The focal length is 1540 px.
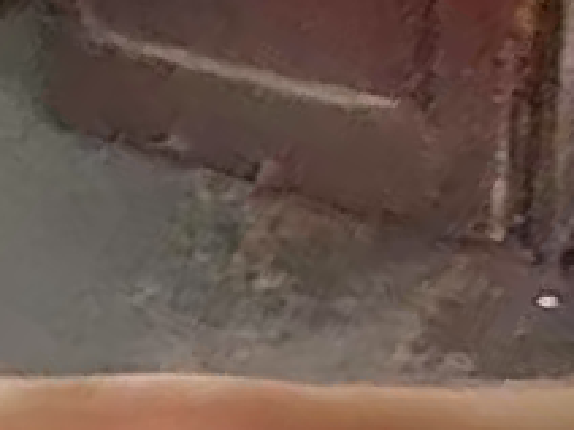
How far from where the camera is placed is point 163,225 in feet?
7.15

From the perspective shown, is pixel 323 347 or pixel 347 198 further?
pixel 347 198

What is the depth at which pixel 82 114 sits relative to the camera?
7.151ft

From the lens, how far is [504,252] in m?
1.91

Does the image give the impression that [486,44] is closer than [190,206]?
Yes

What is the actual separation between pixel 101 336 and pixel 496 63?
0.60 m

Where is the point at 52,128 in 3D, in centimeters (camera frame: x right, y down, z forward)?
(-32.9, -12.2, 220.9)

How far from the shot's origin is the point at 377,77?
194.1cm

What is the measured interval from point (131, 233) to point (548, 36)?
69.0cm

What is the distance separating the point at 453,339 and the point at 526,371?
12.2 cm

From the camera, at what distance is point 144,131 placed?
7.100 ft

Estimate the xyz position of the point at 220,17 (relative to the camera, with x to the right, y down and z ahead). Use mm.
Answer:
(-85, -255, 2004)

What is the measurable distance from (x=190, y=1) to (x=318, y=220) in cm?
32.7

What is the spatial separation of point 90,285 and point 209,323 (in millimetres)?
206

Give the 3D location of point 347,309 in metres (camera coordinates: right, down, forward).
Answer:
(0.076, 0.118, 1.912)

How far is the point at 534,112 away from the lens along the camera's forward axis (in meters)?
1.90

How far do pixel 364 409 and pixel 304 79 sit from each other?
1.64 meters

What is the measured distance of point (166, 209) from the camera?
218.4 centimetres

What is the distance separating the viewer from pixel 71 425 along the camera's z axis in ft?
1.20

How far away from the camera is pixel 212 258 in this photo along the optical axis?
2068mm
